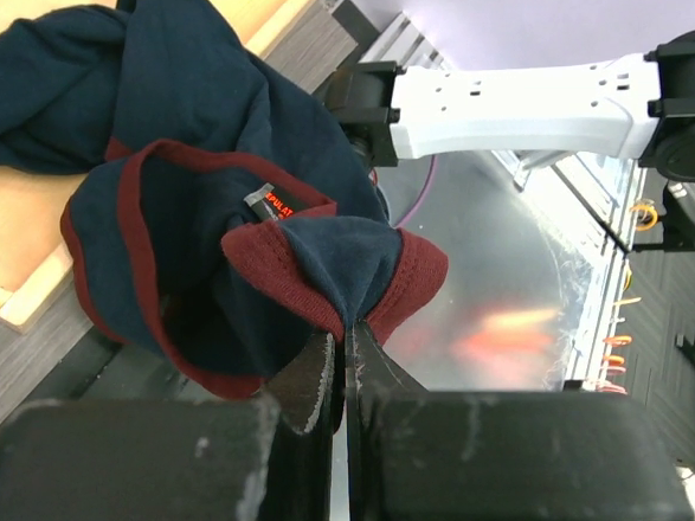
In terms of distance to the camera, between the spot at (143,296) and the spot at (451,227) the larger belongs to the spot at (451,227).
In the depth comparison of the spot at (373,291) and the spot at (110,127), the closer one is the spot at (373,291).
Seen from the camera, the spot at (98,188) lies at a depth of 31.0 cm.
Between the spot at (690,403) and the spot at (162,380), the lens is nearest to the spot at (162,380).
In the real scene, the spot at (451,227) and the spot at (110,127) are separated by 41.2 cm, point to point.
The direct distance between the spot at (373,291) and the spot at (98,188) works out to 24.4 cm.
